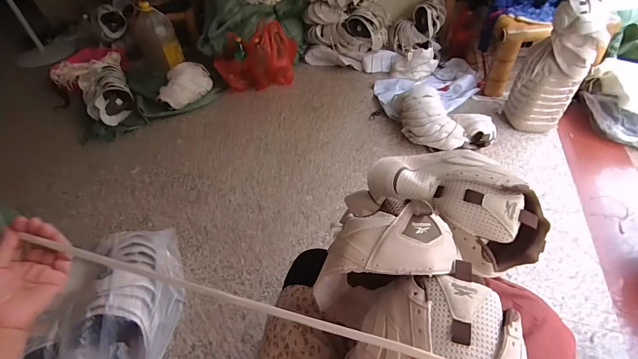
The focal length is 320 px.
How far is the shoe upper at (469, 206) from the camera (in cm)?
40.6
